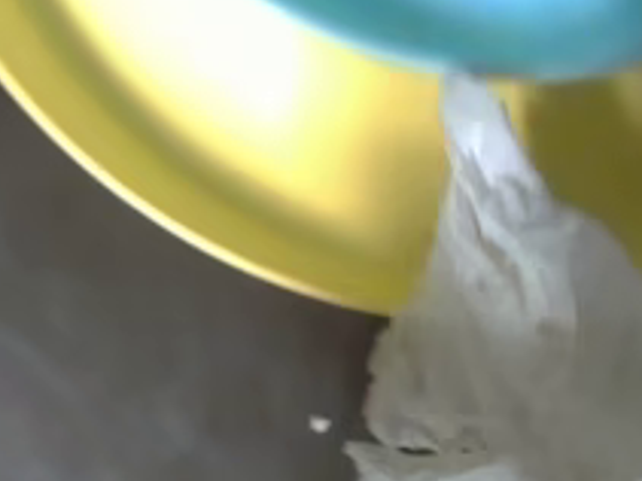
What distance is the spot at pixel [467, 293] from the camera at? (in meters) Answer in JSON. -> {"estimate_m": 0.130}
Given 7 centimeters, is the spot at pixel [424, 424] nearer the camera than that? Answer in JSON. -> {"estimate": false}
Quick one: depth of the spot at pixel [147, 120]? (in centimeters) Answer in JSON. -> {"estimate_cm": 16.3}
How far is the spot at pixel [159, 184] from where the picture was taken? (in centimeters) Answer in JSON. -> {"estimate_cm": 15.7}
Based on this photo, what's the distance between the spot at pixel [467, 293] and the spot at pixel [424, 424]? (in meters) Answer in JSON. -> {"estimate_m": 0.020}
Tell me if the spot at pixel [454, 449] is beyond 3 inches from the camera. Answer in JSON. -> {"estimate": true}
